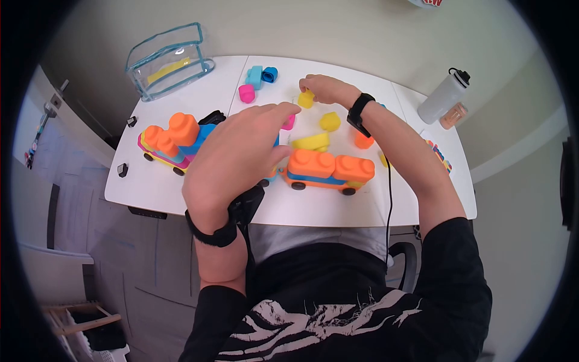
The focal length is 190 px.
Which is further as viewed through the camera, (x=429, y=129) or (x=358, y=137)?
(x=429, y=129)

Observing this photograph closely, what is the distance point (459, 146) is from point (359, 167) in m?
0.703

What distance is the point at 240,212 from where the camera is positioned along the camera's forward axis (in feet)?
0.728

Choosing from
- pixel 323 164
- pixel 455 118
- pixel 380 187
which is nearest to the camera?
pixel 323 164

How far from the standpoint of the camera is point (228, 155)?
150 mm

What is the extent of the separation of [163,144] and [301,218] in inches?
13.01

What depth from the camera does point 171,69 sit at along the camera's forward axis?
1.342 feet

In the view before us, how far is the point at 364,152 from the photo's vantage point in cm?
48.3

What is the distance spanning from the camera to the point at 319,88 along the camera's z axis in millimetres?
368

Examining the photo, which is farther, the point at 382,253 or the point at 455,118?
the point at 455,118

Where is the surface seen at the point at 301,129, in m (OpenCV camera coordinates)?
(0.021, -0.147, 0.484)

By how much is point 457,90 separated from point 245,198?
0.750m

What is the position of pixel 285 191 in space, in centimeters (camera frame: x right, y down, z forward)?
(-1.9, 1.7, 41.7)

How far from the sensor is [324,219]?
1.375ft

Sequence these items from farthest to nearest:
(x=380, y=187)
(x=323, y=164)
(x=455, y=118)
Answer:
(x=455, y=118)
(x=380, y=187)
(x=323, y=164)

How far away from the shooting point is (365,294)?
30.3 centimetres

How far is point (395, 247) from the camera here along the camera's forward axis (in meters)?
0.511

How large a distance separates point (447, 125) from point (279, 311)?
93.7 centimetres

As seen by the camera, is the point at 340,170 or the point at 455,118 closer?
the point at 340,170

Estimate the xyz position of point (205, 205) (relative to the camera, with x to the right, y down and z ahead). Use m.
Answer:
(-0.077, 0.019, 0.149)

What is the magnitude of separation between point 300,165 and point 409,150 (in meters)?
0.198

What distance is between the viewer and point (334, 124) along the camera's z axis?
18.83 inches

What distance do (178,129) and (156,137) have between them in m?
0.101
